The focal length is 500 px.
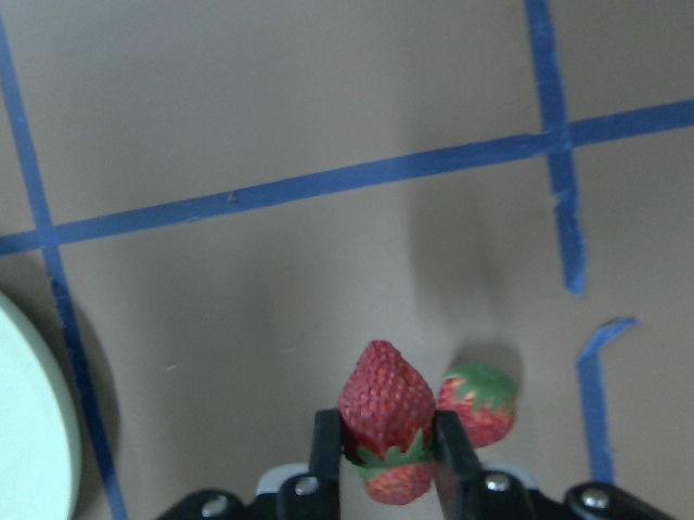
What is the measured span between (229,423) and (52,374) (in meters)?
0.084

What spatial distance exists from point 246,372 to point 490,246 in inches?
4.92

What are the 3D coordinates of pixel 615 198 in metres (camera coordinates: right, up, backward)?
(0.104, 0.025, -0.197)

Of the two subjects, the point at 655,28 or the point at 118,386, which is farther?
the point at 118,386

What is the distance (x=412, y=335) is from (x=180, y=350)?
11.1 cm

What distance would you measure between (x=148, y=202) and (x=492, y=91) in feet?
0.521

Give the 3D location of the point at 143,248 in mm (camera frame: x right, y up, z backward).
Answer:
(-97, 6, -237)

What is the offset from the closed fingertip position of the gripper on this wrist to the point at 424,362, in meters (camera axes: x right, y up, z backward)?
(0.021, 0.013, -0.061)

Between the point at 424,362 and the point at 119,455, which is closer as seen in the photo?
the point at 424,362

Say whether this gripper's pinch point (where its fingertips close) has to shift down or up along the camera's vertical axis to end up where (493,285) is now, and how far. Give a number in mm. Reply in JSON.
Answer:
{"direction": "up", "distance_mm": 48}

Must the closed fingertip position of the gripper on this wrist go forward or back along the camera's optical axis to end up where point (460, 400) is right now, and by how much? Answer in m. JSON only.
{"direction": "forward", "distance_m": 0.034}

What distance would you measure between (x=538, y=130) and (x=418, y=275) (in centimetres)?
7.5

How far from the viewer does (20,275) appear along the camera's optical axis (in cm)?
25.1

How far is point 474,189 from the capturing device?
0.675 feet

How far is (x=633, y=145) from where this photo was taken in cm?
19.3

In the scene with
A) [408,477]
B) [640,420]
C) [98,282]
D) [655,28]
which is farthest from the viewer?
[98,282]

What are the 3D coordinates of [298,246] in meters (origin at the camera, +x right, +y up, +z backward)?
(-0.022, 0.007, -0.223)

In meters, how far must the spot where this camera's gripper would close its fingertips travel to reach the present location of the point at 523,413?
0.084

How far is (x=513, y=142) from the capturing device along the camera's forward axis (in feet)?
0.658

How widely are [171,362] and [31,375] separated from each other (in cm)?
7.0

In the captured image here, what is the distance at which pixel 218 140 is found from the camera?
0.730 ft

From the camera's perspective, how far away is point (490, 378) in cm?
19.7

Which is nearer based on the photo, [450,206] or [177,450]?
[450,206]

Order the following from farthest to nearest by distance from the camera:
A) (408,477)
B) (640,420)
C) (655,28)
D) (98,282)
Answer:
(98,282) > (640,420) > (655,28) > (408,477)

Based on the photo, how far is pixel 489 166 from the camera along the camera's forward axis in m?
0.203

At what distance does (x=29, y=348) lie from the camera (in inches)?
8.89

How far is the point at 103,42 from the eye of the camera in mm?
226
